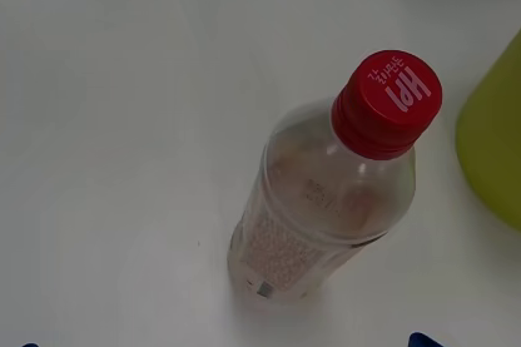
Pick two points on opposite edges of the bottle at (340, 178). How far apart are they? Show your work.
Actual size: about 6.3 cm
Edges: (265, 151), (408, 203)
Size in the image = sqrt((408 - 265)^2 + (203 - 151)^2) = 152 px
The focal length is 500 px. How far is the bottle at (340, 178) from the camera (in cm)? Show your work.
Distance = focal length * actual size / size in the image = 500 * 6.3 / 152 = 20.7 cm
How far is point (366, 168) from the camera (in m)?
0.177
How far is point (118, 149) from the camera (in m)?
0.357
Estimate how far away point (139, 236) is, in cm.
33.6
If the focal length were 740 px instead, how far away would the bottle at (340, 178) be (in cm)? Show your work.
Distance = focal length * actual size / size in the image = 740 * 6.3 / 152 = 30.7 cm
